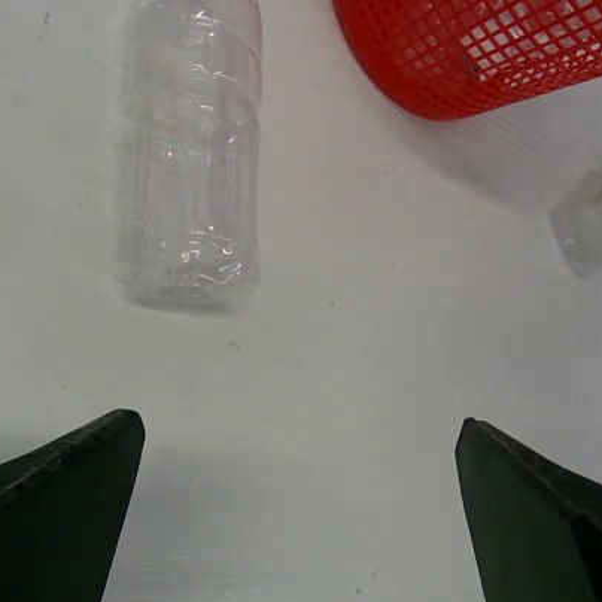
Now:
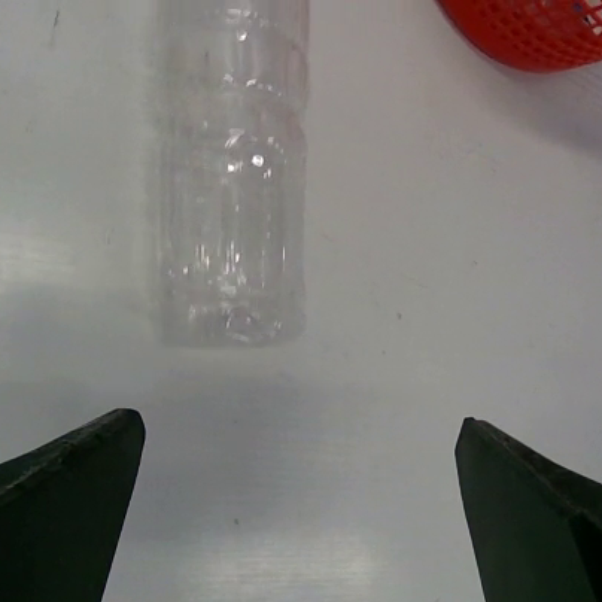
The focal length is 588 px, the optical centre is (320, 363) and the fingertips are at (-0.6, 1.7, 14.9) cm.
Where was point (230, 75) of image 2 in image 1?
[201, 65]
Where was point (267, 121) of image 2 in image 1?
[231, 104]
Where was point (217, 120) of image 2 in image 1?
[188, 100]
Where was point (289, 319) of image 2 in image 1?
[247, 269]
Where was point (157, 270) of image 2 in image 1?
[125, 234]
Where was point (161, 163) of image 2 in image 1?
[133, 143]
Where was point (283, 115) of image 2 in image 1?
[243, 102]
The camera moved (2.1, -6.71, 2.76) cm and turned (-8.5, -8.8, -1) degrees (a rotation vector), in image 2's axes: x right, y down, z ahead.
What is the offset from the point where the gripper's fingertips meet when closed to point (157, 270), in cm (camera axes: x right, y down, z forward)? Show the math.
Match in image 1: (125, 234)
Lens distortion: small
Without the rotation = (125, 234) rotated by (8.5, 8.8, 1) degrees = (218, 143)
Shift in y = 143 - 270 = -127 px
Pixels from centre = 143 - 363 = -220 px
Depth = (focal length * move down - pixels from centre * move ahead) / shift = (588 * (-6.71) - (-220) * 2.76) / (-127) = (-3945.48 - (-607.2)) / (-127) = -3338.28 / (-127) = 26.3 cm
Right of the camera = (x - centre x) * depth / focal length = (157 - 320) * 26.3 / 588 = -7.3 cm
Down from the camera = (y - centre y) * depth / focal length = (270 - 363) * 26.3 / 588 = -4.2 cm
Offset = (right, down, depth) - fingertips = (-7.3, -4.2, 26.3) - (-0.6, 1.7, 14.9) = (-6.7, -5.9, 11.4) cm
Would the fingertips close on that exact spot? no
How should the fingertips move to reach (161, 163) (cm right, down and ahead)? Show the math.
Match in image 1: (133, 143)
Lens distortion: small
Without the rotation = (133, 143) rotated by (8.5, 8.8, 1) degrees = (224, 45)
Shift in y = 45 - 163 = -118 px
Pixels from centre = 45 - 363 = -318 px
Depth = (focal length * move down - pixels from centre * move ahead) / shift = (588 * (-6.71) - (-318) * 2.76) / (-118) = (-3945.48 - (-877.68)) / (-118) = -3067.8 / (-118) = 26.0 cm
Right of the camera = (x - centre x) * depth / focal length = (161 - 320) * 26.0 / 588 = -7.0 cm
Down from the camera = (y - centre y) * depth / focal length = (163 - 363) * 26.0 / 588 = -8.8 cm
Offset = (right, down, depth) - fingertips = (-7.0, -8.8, 26.0) - (-0.6, 1.7, 14.9) = (-6.4, -10.5, 11.1) cm
Would the fingertips close on that exact spot? no
